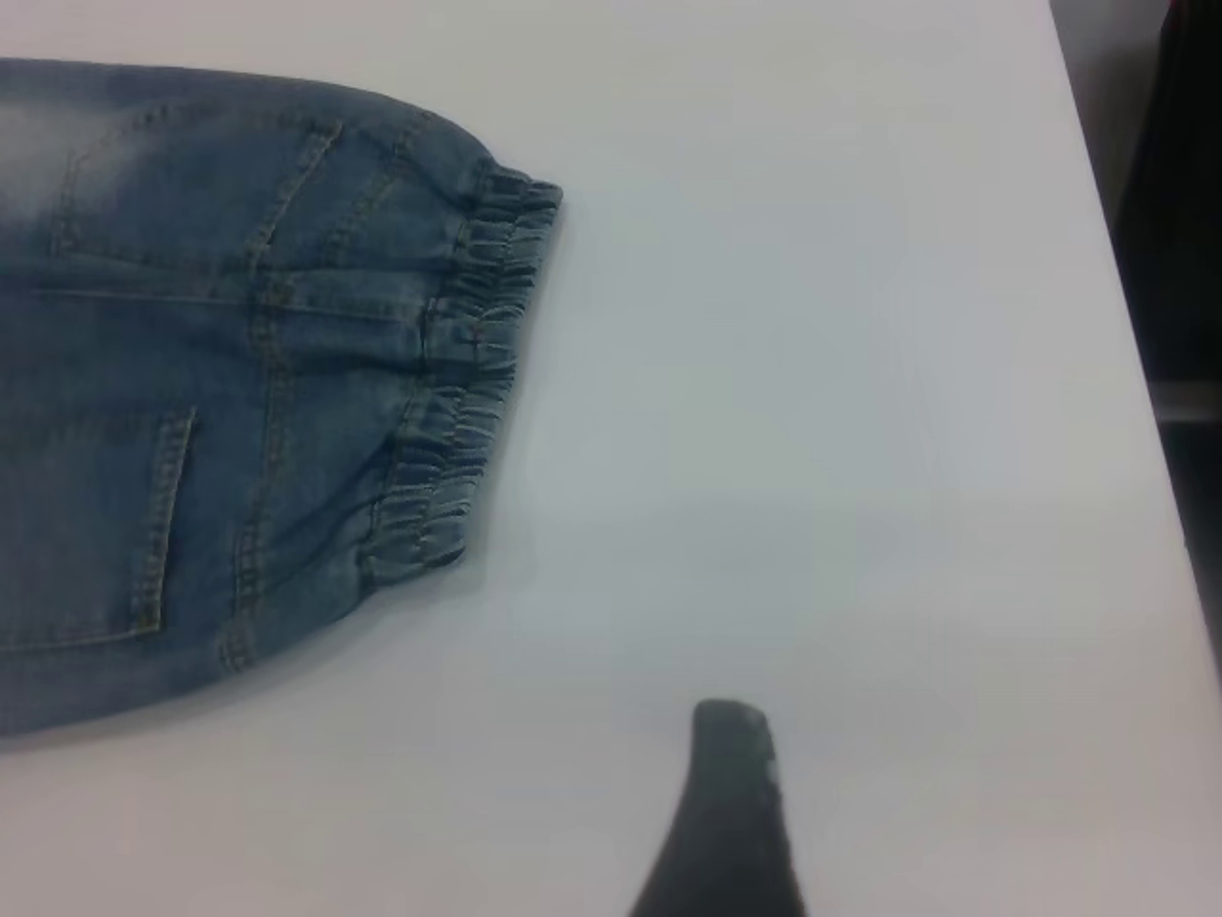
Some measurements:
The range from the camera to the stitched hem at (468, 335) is 51.0 cm.
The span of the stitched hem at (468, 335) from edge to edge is 3.8 cm.
